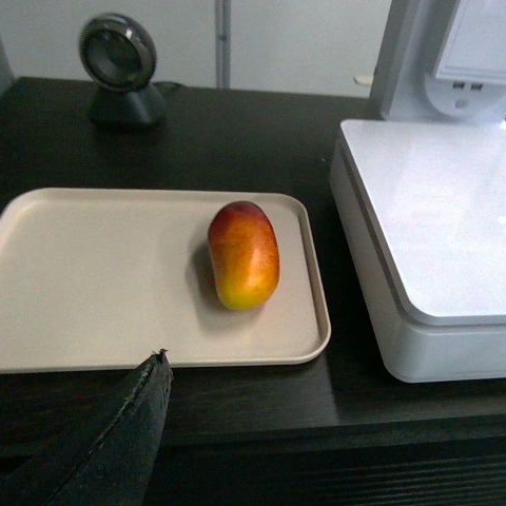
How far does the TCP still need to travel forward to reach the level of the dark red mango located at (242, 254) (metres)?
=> 0.228 m
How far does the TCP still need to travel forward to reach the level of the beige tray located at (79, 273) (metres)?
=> 0.250 m
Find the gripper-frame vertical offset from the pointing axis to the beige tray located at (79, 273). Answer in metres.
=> down: 0.133 m
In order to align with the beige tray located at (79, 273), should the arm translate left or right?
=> left
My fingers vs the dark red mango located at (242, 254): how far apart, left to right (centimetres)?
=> left: 5.4 cm
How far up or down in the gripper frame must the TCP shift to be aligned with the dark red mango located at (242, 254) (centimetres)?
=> down: 10.1 cm
